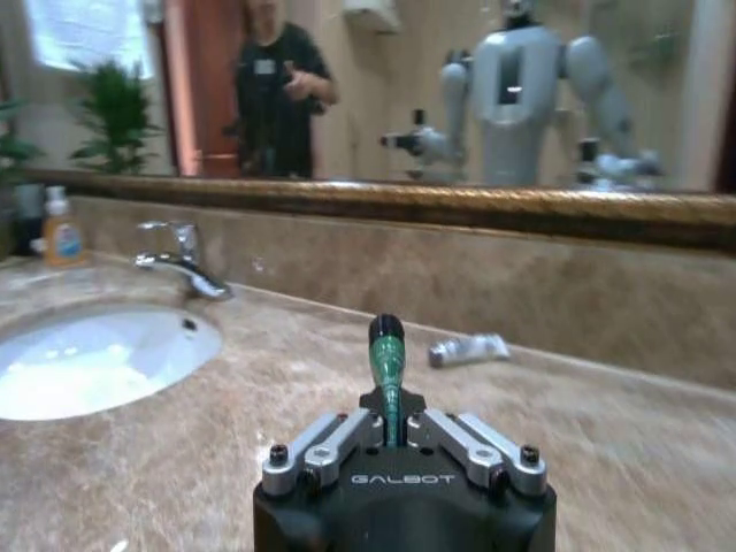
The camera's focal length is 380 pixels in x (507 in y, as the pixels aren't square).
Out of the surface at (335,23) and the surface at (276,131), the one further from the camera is the surface at (335,23).
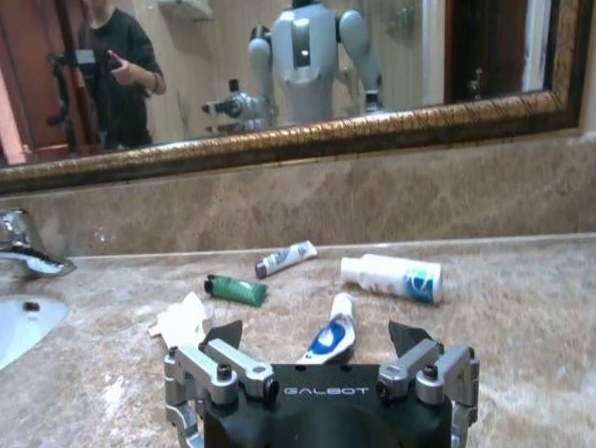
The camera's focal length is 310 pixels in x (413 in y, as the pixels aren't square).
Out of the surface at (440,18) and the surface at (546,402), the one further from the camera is the surface at (440,18).
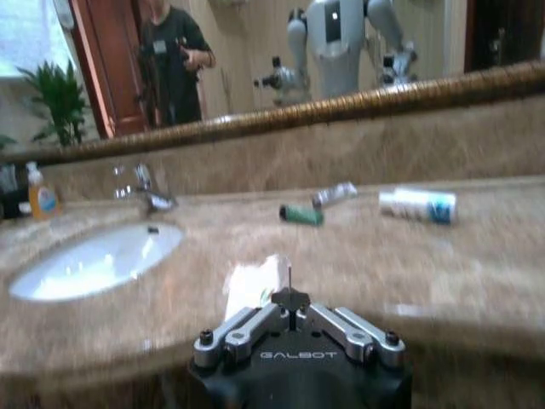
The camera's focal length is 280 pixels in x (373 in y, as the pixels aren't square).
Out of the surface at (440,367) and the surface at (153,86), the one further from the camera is the surface at (153,86).
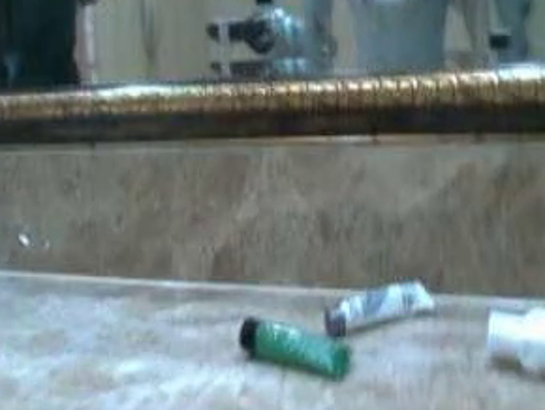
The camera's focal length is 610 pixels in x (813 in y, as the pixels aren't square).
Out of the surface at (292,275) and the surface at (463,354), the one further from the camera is the surface at (292,275).
